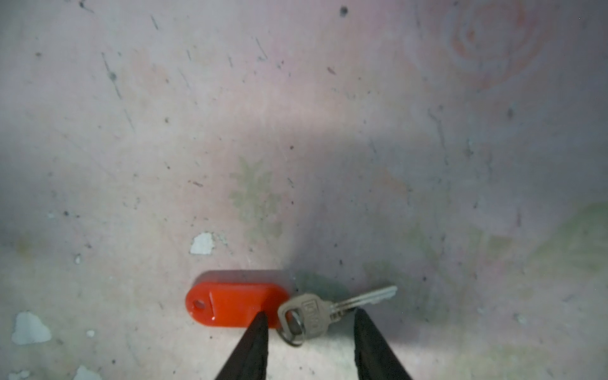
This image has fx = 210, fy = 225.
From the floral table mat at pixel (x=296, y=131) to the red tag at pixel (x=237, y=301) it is 74 millimeters.
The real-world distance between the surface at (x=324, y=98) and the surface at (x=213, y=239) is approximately 74 millimeters.
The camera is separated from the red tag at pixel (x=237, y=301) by 95 millimeters.
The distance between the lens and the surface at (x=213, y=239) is 96 millimeters.
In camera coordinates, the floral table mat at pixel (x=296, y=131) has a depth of 88 millimeters.
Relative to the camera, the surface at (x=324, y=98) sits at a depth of 86 millimeters.
